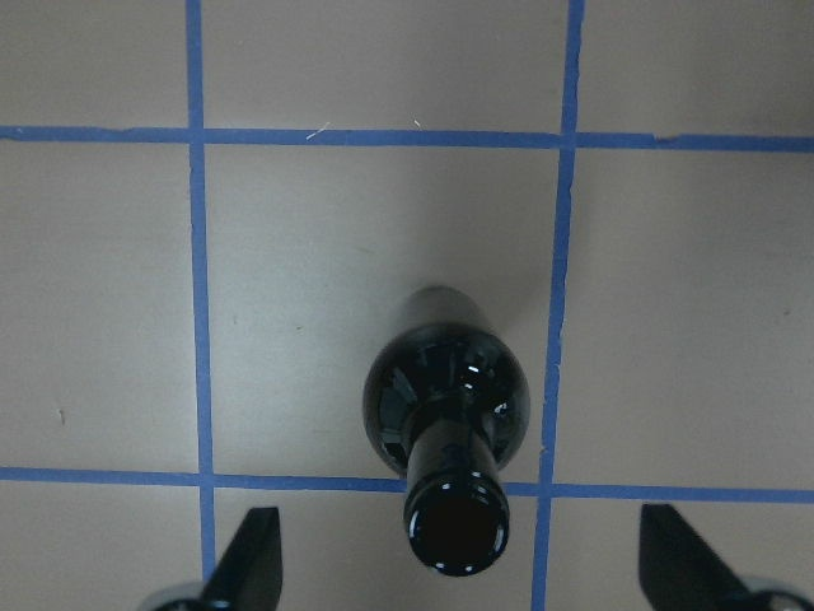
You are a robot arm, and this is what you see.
Query: What's the forward offset of the bottle near (445, 388) from the fingertips along the tool axis? A rough figure will do. Reply in plain English.
Result: It's 69mm.
Query: on the wrist cam picture how far up or down is the bottle near (445, 388) from where the fingers aim
A rough figure will do. Reply in plain English.
Result: That's 19mm up, gripper frame.
